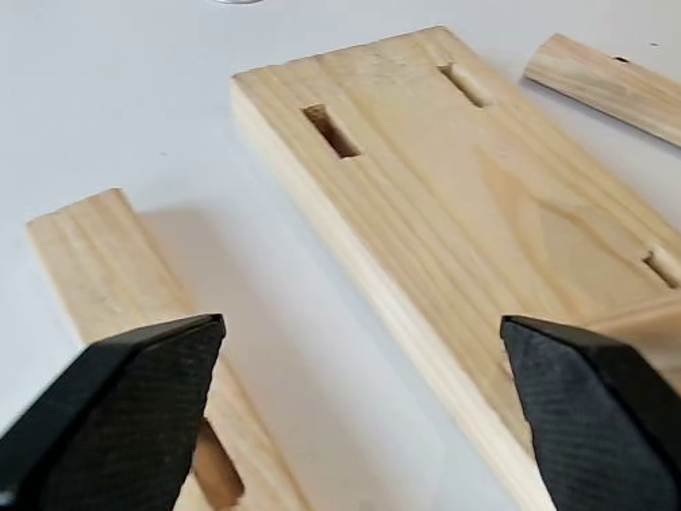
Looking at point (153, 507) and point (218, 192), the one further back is point (218, 192).
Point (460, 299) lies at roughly 144 mm from the camera.
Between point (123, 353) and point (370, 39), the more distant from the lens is point (370, 39).
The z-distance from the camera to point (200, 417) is 85 mm.
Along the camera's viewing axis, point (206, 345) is 88 mm out.
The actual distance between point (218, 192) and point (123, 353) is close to 136 mm.
